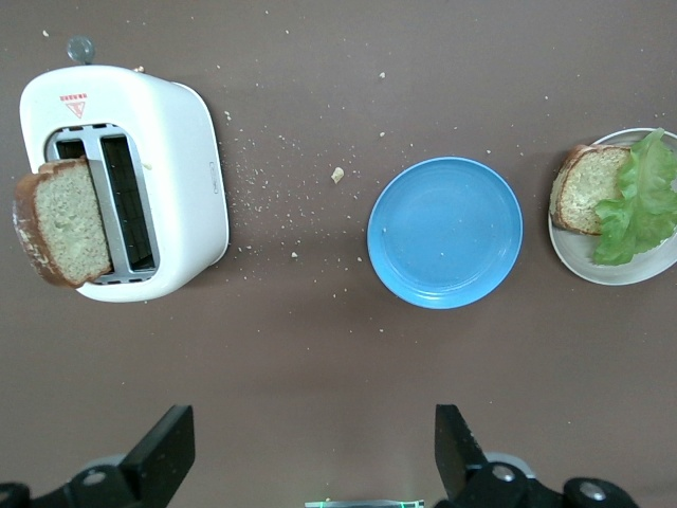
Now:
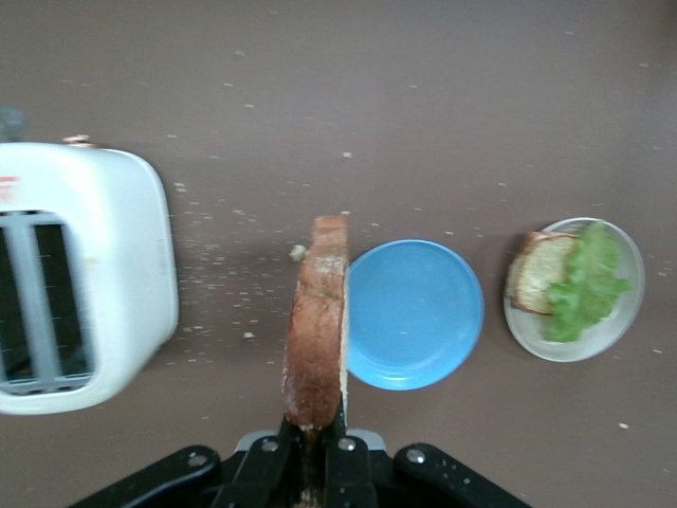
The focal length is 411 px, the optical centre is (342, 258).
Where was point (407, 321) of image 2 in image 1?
[446, 241]
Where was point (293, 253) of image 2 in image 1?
[333, 175]
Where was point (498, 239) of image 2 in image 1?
[542, 157]
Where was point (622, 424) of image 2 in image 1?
out of view
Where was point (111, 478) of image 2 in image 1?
[183, 380]
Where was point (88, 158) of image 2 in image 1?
[145, 78]
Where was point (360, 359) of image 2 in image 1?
[399, 278]
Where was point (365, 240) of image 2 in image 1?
[403, 161]
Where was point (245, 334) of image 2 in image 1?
[292, 254]
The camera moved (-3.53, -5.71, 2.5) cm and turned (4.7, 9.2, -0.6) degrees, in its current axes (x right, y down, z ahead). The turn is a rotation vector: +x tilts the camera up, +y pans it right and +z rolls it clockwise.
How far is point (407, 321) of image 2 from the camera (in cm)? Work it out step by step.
In image 1: (446, 241)
Lens distortion: small
With the camera's turn undone = (446, 241) rotated by (-4.7, -9.2, 0.6) degrees = (378, 276)
Shift in y = 276 − 321 = -45 px
Pixels from centre = 276 − 258 = 18 px
Depth = (focal length × move down − pixels from centre × move ahead) / shift = (411 × (-5.71) − 18 × 2.5) / (-45) = (-2346.81 − 45) / (-45) = -2391.81 / (-45) = 53.2 cm
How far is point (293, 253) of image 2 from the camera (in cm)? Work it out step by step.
In image 1: (333, 175)
Lens distortion: small
With the camera's turn undone = (333, 175) rotated by (-4.7, -9.2, 0.6) degrees = (267, 208)
Shift in y = 208 − 253 = -45 px
Pixels from centre = 208 − 258 = -50 px
Depth = (focal length × move down − pixels from centre × move ahead) / shift = (411 × (-5.71) − (-50) × 2.5) / (-45) = (-2346.81 − (-125)) / (-45) = -2221.81 / (-45) = 49.4 cm
